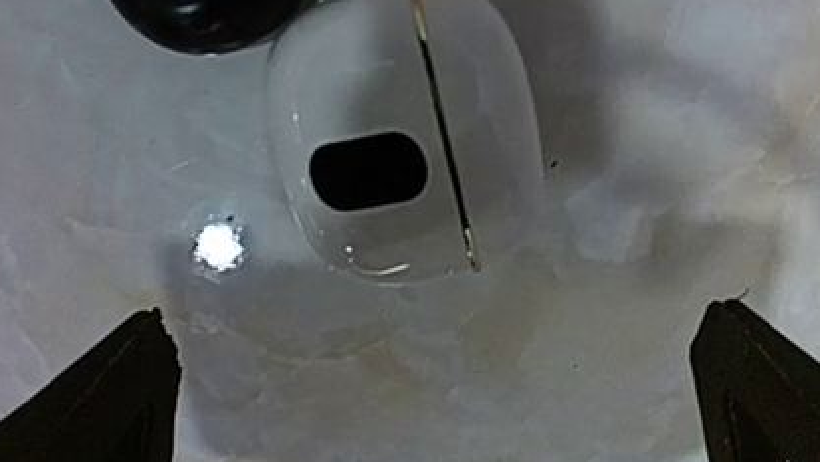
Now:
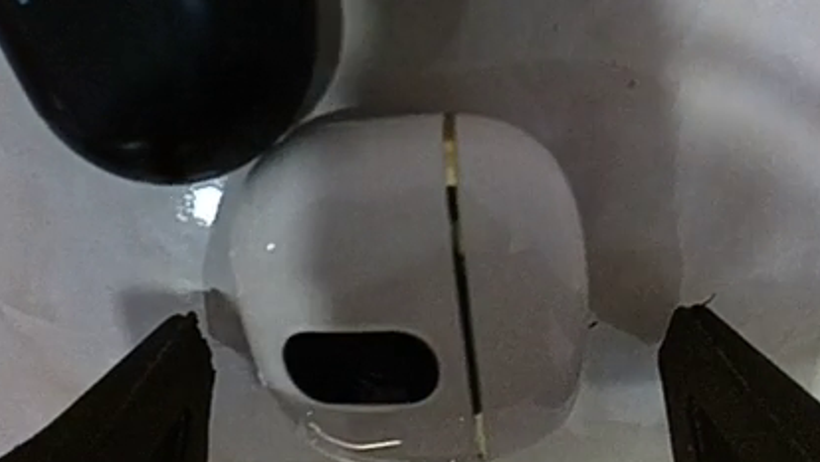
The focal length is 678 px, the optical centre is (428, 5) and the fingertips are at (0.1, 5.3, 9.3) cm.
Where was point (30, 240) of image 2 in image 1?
[96, 154]
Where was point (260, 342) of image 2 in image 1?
[291, 168]
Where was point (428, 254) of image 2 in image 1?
[410, 72]
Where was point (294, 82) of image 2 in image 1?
out of view
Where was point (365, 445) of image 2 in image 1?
[384, 270]
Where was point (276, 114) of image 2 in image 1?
out of view
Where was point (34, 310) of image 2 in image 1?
[99, 220]
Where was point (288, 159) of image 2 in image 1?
[303, 24]
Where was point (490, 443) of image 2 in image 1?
[480, 257]
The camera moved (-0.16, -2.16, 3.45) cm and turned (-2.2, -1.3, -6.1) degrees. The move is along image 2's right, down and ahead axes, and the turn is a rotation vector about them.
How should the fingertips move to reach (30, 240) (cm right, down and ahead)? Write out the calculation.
Same point in image 1: (96, 154)
Lens distortion: too large to triangulate
Depth ≈ 9.8 cm
Right of the camera ≈ -6.9 cm
Down from the camera ≈ 4.1 cm
Offset = (right, down, depth) - fingertips = (-6.9, 4.1, 9.8) - (0.1, 5.3, 9.3) = (-7.0, -1.2, 0.5) cm
If I closed now, would that point be between the fingertips? no
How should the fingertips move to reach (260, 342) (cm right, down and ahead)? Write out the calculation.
Same point in image 1: (291, 168)
Lens distortion: too large to triangulate
Depth ≈ 7.5 cm
Right of the camera ≈ -2.1 cm
Down from the camera ≈ 4.2 cm
Offset = (right, down, depth) - fingertips = (-2.1, 4.2, 7.5) - (0.1, 5.3, 9.3) = (-2.2, -1.1, -1.8) cm
If I closed now, would that point be between the fingertips? maybe
